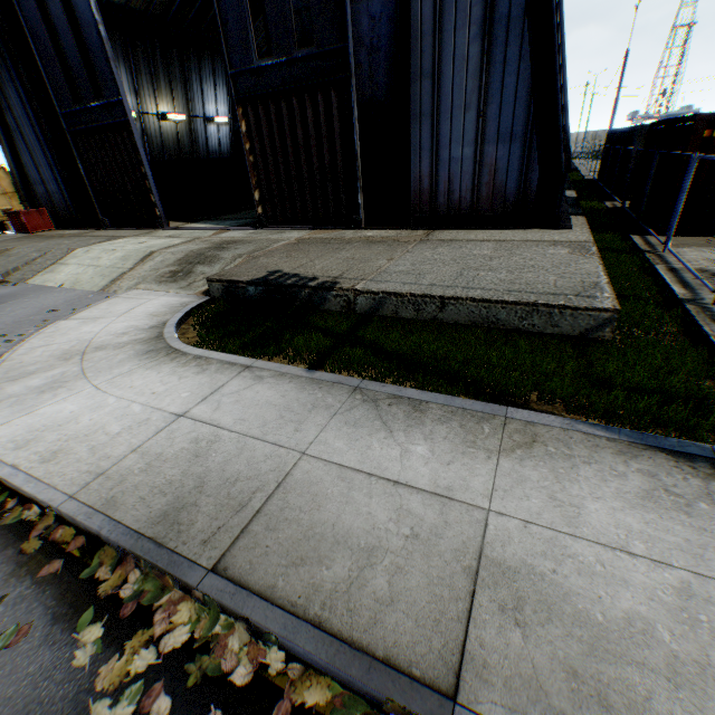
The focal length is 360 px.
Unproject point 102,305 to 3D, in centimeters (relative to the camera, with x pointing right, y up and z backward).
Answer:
(-637, 130, -892)

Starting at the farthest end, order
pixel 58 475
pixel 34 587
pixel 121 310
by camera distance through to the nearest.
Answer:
pixel 121 310, pixel 58 475, pixel 34 587

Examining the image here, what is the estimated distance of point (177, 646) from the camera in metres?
2.50

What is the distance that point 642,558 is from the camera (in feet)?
8.53

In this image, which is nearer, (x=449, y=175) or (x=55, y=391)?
(x=55, y=391)

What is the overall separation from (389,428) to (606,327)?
3.84 m

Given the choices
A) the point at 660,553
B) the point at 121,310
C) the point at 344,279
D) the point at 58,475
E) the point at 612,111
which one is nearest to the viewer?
the point at 660,553

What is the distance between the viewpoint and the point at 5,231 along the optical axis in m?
26.2

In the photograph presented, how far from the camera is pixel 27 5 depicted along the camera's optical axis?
47.2 ft

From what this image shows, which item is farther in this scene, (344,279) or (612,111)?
(612,111)

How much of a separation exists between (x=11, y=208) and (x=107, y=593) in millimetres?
36322

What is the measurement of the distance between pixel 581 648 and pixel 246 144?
51.1 ft

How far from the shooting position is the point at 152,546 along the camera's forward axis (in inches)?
118

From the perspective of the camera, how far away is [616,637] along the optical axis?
7.22 feet

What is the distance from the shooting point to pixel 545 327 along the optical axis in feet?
18.9

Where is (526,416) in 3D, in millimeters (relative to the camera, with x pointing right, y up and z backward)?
(1918, -665, -4051)

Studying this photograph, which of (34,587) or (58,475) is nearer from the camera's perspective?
(34,587)

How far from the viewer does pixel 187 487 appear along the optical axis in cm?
353

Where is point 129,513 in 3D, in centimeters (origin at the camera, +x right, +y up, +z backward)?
(-211, -144, -331)

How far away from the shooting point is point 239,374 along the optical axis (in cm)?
538

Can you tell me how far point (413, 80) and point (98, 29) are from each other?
12.7m

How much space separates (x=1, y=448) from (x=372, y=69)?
1229 cm

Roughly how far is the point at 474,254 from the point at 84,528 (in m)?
8.44
